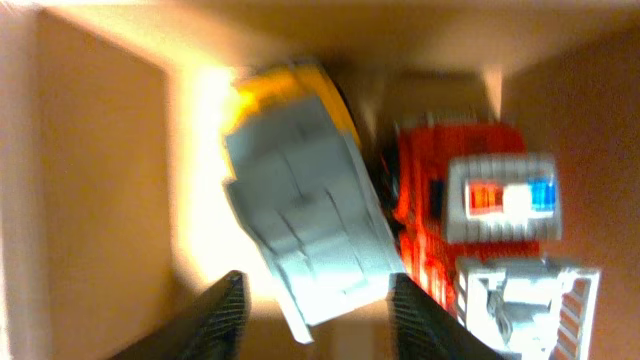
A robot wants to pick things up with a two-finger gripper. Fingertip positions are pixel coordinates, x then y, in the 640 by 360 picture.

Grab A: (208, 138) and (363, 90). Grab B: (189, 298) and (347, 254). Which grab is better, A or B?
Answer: A

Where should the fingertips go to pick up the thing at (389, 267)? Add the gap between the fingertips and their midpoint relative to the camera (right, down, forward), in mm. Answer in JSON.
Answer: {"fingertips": [[225, 211], [388, 160]], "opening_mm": 71, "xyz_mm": [-5, 3, 134]}

